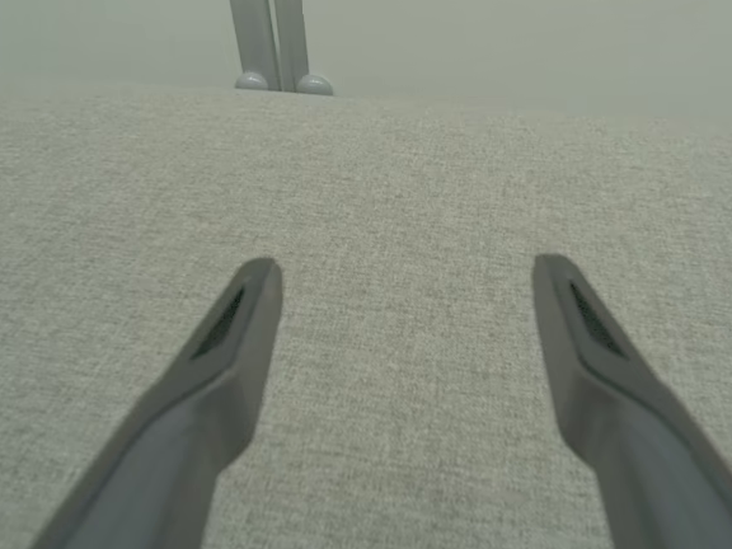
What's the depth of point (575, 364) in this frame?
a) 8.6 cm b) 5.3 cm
a
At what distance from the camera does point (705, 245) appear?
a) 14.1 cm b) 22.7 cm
b
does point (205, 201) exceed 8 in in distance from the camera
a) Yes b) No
a
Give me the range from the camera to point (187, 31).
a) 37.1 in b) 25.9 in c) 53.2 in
b
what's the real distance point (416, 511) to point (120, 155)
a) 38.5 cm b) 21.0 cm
b
